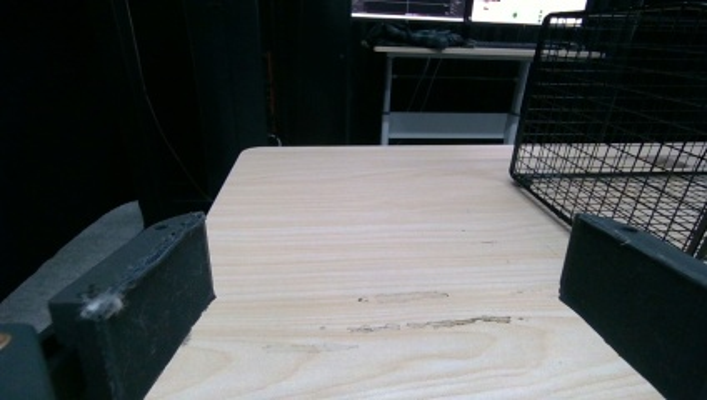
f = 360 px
Operator: If I'm looking through this camera, how far away is point (299,194), in meters? Format: JSON
Robot: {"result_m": 0.357}
Operator: Which has the larger depth value, point (335,27) or point (506,330)? Format: JSON
Robot: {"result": "point (335,27)"}
Operator: How far away from the viewer does point (359,339) sit, in meters? Format: JSON
Robot: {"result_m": 0.194}
Operator: Work out whether point (142,204) or point (527,210) is the more distant one. Format: JSON
Robot: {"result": "point (142,204)"}
Operator: If I'm looking through this camera, how far away is point (230,120), in meters? Format: JSON
Robot: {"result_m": 1.387}
Operator: Report the point-to-point distance between point (142,204) and point (230,120). (in meters) Format: JSON
Robot: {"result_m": 0.486}
